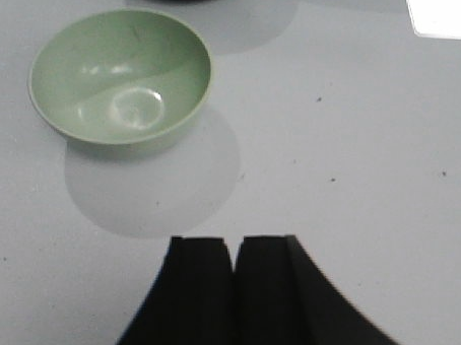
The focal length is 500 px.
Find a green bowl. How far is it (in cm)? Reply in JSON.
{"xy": [122, 77], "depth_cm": 44.5}
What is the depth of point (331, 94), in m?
0.435
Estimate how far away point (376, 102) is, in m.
0.431
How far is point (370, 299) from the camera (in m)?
0.336
